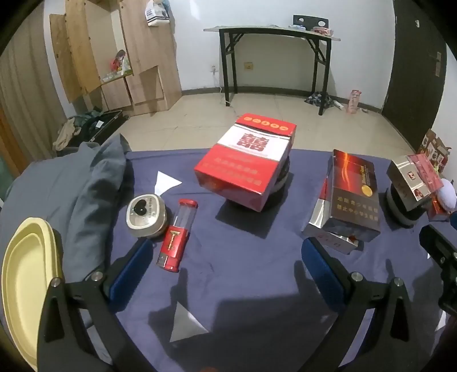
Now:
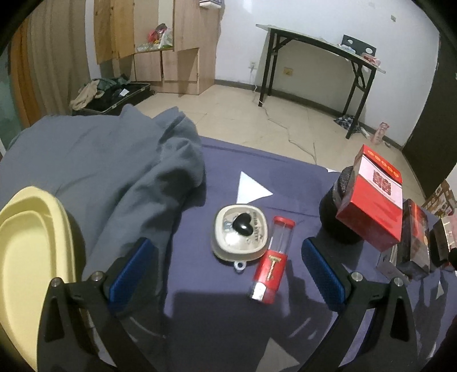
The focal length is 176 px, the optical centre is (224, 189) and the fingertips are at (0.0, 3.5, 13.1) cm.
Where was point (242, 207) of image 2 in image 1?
[143, 196]
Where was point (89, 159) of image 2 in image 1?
[62, 188]
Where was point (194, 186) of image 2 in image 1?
[116, 189]
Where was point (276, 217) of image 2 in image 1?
[180, 200]
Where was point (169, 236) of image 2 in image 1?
[108, 227]
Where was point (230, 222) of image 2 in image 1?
[133, 208]
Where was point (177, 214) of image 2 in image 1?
[113, 212]
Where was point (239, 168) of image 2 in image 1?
[158, 169]
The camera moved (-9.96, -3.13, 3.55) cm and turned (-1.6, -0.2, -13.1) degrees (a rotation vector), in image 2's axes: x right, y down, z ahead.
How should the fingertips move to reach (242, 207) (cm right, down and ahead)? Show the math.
Match in image 1: (143, 196)
Lens distortion: too large to triangulate
Depth by eye ≈ 13.9 cm
Right of the camera = (x - centre x) × depth / focal length = (242 - 224) × 13.9 / 176 = 1.4 cm
Down from the camera = (y - centre y) × depth / focal length = (207 - 189) × 13.9 / 176 = 1.4 cm
From the fingertips = (right, down, depth) - fingertips = (1.4, 1.4, 13.9) - (0.0, 3.5, 13.1) = (1.4, -2.1, 0.8) cm
Between the fingers? maybe
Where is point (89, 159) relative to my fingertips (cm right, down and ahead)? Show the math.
Match in image 1: (62, 188)
Lens distortion: too large to triangulate
Depth by eye ≈ 19.3 cm
Right of the camera ≈ -19.2 cm
Down from the camera ≈ -4.3 cm
From the fingertips = (right, down, depth) - fingertips = (-19.2, -4.3, 19.3) - (0.0, 3.5, 13.1) = (-19.2, -7.8, 6.2) cm
Between the fingers? no
